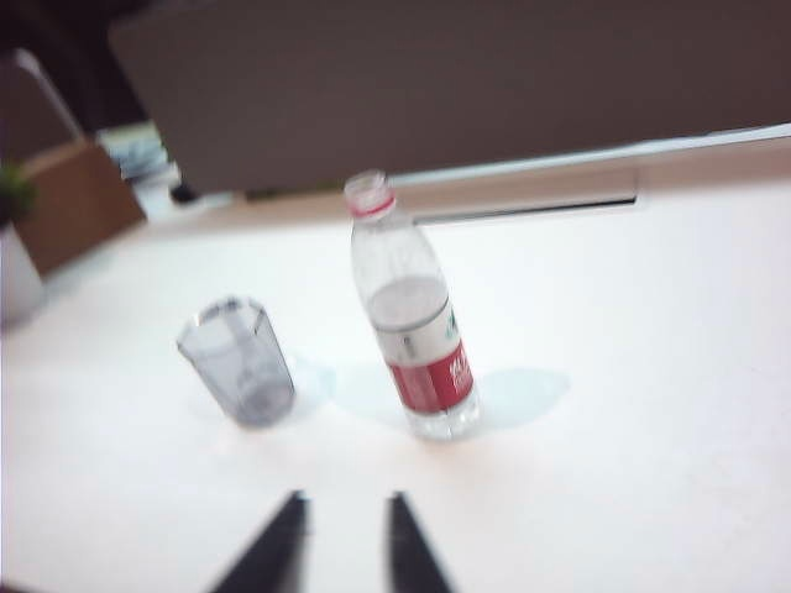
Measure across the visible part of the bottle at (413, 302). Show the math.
Real span ≈ 5.8 cm
Edge pixels: (368, 318), (447, 292)
Apparent span = sqrt((447 - 368)^2 + (318 - 292)^2) = 83 px
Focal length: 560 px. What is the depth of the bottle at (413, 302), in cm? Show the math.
Distance from the camera = focal length * real span / apparent span = 560 * 5.8 / 83 = 39.1 cm
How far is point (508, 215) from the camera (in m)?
0.741
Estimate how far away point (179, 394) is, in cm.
61.0
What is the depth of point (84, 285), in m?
0.935
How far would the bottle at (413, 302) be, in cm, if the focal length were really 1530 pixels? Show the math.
Distance from the camera = focal length * real span / apparent span = 1530 * 5.8 / 83 = 106.9 cm
